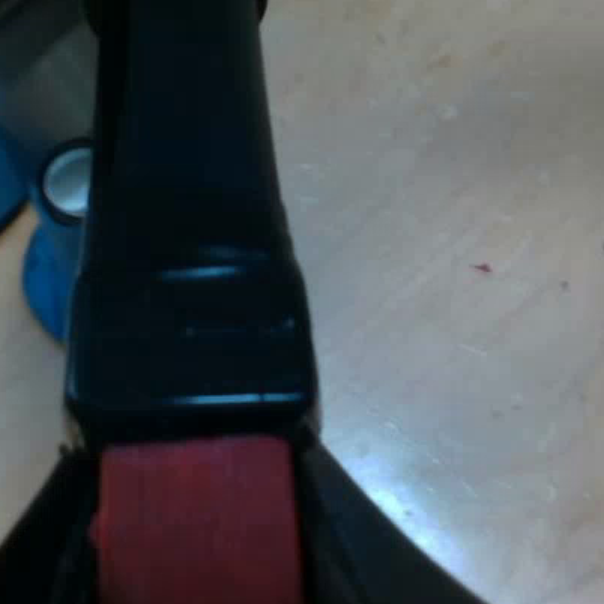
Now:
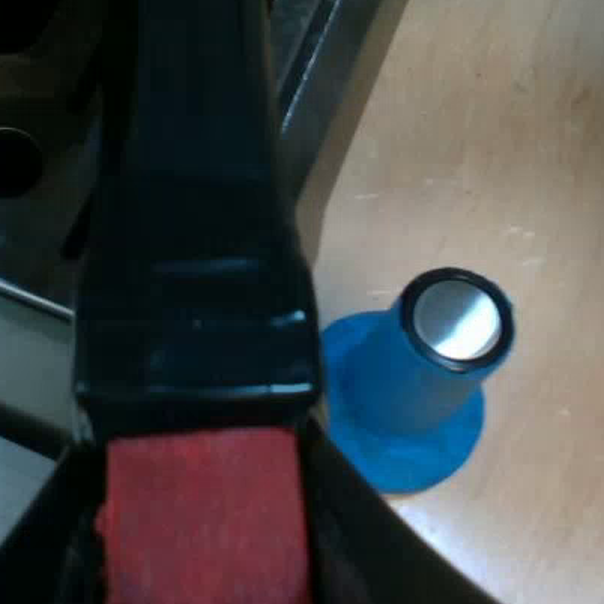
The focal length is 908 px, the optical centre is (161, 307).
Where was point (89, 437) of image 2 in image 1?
on the gripper
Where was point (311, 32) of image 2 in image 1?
out of view
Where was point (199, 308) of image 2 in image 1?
moved
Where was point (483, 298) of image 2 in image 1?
hidden
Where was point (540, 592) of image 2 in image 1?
hidden
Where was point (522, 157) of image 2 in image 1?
[349, 102]
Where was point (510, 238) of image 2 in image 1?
[300, 171]
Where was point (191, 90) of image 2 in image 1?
moved
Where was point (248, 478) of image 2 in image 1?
moved
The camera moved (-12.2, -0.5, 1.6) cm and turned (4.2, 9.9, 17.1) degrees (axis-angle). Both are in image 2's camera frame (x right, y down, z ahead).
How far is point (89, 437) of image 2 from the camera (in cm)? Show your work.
Match in image 1: it moves with the camera, so can't triangulate
Depth by eye: about 9.2 cm
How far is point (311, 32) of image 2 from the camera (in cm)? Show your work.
Match in image 1: out of view, so can't triangulate
Depth by eye: about 23.5 cm
